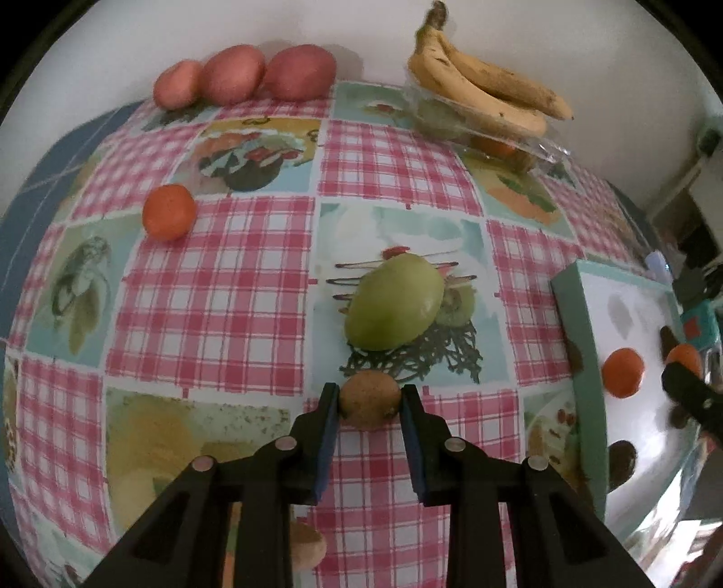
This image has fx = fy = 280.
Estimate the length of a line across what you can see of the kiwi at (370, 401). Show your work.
True size: about 2.7 cm
Edge pixels: (370, 369), (370, 431)
Size in pixels = 431 - 369 = 62 px
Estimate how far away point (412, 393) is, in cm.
11.0
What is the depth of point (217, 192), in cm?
15.9
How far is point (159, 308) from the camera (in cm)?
12.7
